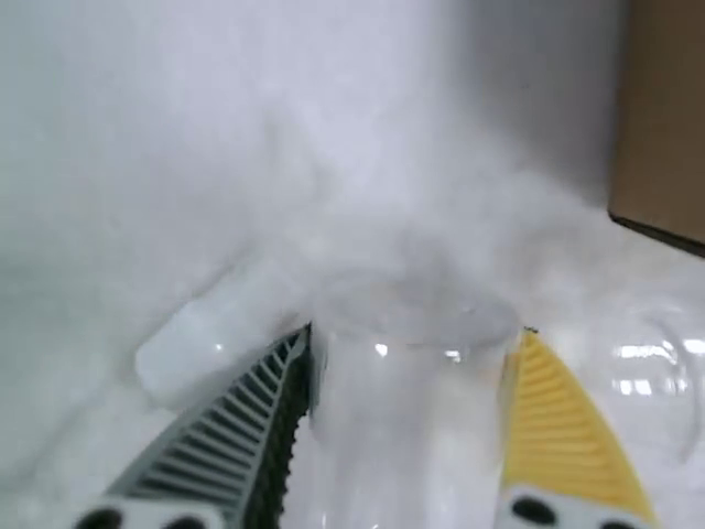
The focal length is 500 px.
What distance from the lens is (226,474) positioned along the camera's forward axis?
0.281ft

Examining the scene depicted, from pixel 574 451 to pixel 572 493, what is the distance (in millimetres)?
10

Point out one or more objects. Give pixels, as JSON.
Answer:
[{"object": "cardboard box", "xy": [661, 122]}, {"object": "clear bottle", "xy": [408, 431]}]

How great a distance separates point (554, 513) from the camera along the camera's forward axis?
0.074 m

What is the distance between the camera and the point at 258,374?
0.376 ft

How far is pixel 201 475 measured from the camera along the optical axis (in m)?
0.085

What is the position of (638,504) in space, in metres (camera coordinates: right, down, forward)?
(0.044, 0.037, 0.077)

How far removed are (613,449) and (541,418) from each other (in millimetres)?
14

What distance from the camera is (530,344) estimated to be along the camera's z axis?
120mm

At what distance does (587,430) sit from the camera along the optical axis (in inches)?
3.71

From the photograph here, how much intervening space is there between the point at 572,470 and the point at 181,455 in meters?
0.068

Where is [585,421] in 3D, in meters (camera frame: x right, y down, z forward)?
(0.045, 0.030, 0.096)

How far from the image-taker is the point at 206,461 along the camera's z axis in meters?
0.088

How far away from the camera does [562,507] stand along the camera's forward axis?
0.246 feet
